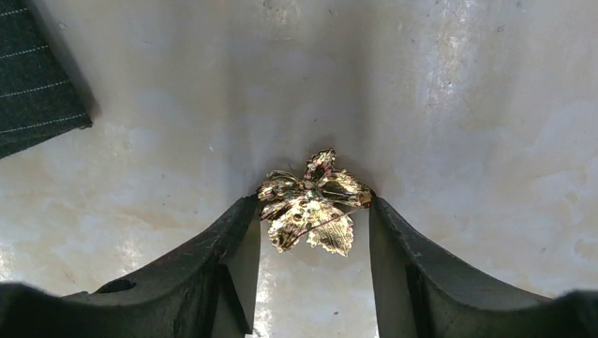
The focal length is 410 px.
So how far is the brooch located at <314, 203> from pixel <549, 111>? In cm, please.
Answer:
8.6 cm
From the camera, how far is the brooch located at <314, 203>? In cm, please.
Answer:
14.4 cm
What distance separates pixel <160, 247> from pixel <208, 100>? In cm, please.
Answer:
6.6 cm
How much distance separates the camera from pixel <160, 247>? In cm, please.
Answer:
16.5 cm
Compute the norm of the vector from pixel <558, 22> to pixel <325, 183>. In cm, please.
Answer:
9.0 cm
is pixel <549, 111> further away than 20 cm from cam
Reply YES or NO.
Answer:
NO
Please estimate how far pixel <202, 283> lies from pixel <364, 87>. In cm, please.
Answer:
8.2 cm
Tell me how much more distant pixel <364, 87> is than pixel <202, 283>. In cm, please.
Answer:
5.4 cm
